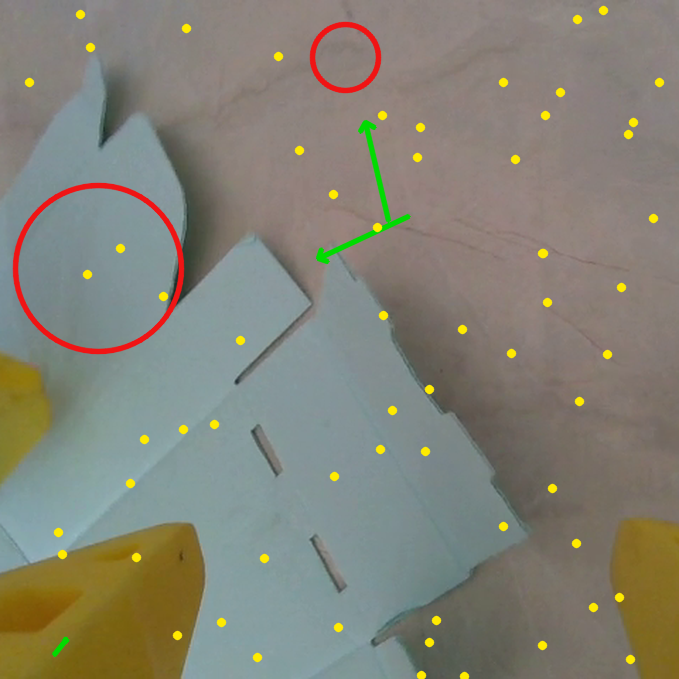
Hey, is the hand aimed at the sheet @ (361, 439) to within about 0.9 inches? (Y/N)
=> N
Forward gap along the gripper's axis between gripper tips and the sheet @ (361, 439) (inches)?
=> around 3.3 inches
